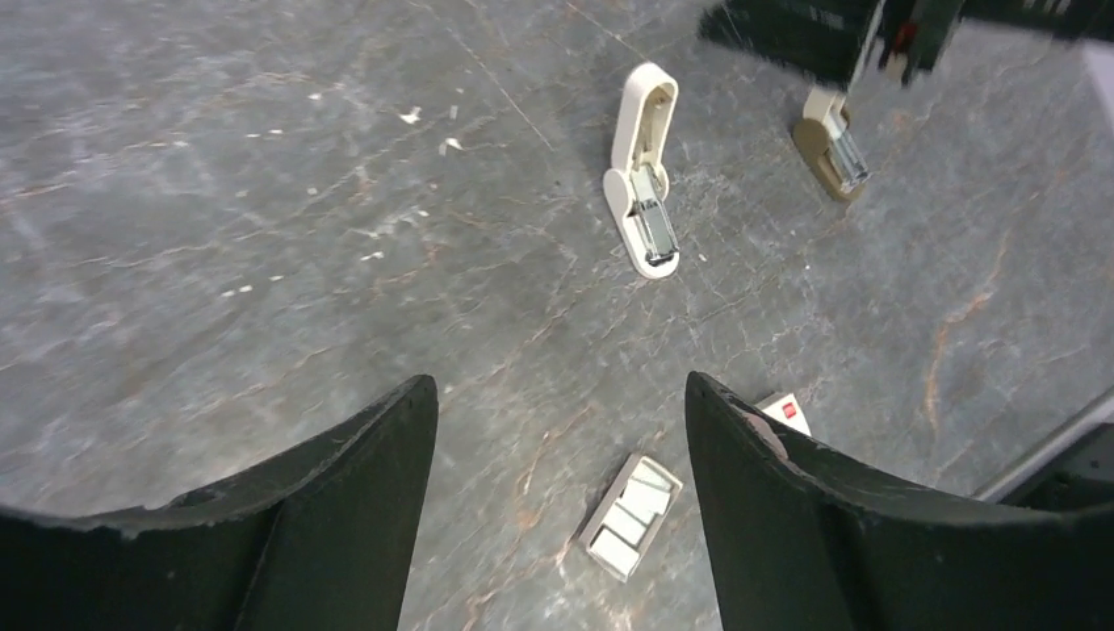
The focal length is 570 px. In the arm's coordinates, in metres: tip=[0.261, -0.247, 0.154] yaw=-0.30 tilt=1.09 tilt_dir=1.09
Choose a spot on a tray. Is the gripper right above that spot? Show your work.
Tray: at (606, 514)
Going straight down, the gripper lands at: (469, 402)
Gap right in the image ~ 0.071 m
Gap up in the image ~ -0.058 m
Image right, in the arm's axes = (cos(yaw), sin(yaw)) = (cos(-0.30), sin(-0.30)) = (0.955, -0.296)
Image up, in the arm's axes = (-sin(yaw), cos(yaw)) = (0.296, 0.955)
Move = gap right * image right + gap up * image up = 0.071 * (0.955, -0.296) + (-0.058) * (0.296, 0.955) = (0.051, -0.076) m
Target = tip + move = (0.261, -0.247) + (0.051, -0.076) = (0.312, -0.323) m
Distance to move = sqrt(0.051**2 + (-0.076)**2) = 0.092 m
Lined up (within 0.02 m)? 0.092 >= 0.02, so no
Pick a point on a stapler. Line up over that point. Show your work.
Stapler: at (649, 225)
Going straight down, the gripper lands at: (469, 402)
Gap right in the image ~ 0.095 m
Gap up in the image ~ 0.096 m
Image right, in the arm's axes = (cos(yaw), sin(yaw)) = (cos(-0.30), sin(-0.30)) = (0.955, -0.296)
Image up, in the arm's axes = (-sin(yaw), cos(yaw)) = (0.296, 0.955)
Move = gap right * image right + gap up * image up = 0.095 * (0.955, -0.296) + 0.096 * (0.296, 0.955) = (0.119, 0.064) m
Target = tip + move = (0.261, -0.247) + (0.119, 0.064) = (0.380, -0.183) m
Distance to move = sqrt(0.119**2 + 0.064**2) = 0.135 m
Lined up before moving (within 0.02 m)? 0.135 >= 0.02, so no
